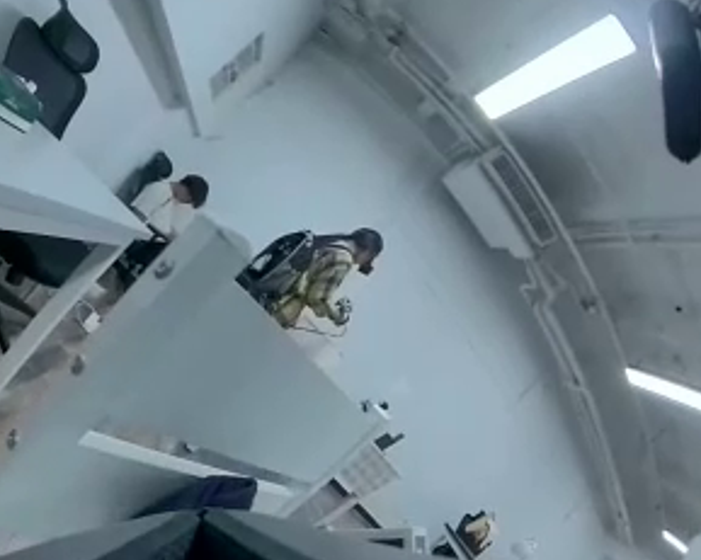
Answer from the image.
1. Let me know whether the surface at (47, 23) is farther from the camera than 0.49 m.
yep
2. Let me know whether the surface at (103, 54) is farther from the camera than 2 m.
nope
3. Let me know whether the surface at (411, 486) is farther from the camera than 8.6 m.
nope
